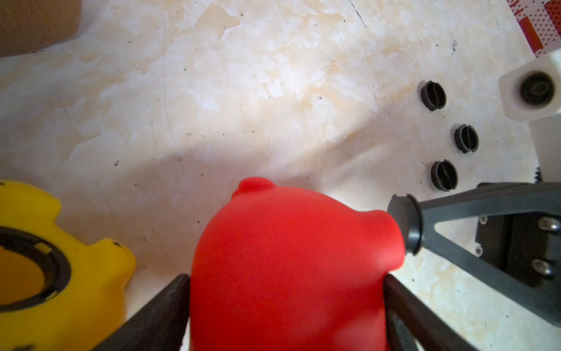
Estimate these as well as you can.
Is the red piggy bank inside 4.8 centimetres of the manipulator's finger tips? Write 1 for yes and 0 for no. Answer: 1
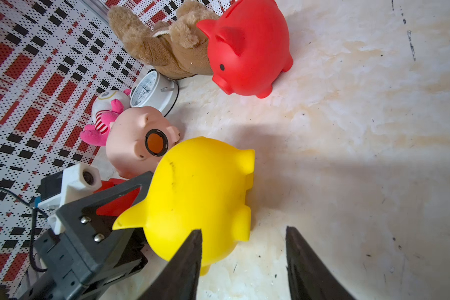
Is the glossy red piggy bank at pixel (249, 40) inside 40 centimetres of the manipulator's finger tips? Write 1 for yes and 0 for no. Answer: 1
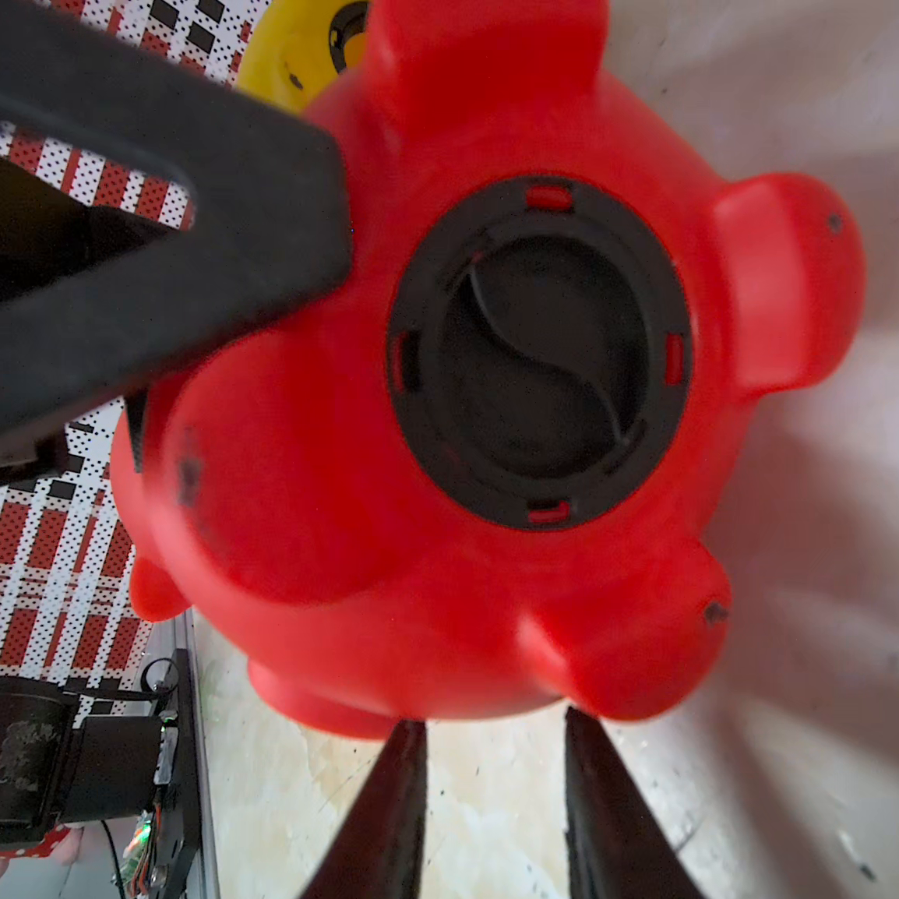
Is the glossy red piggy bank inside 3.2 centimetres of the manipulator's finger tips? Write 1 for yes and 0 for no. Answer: 0
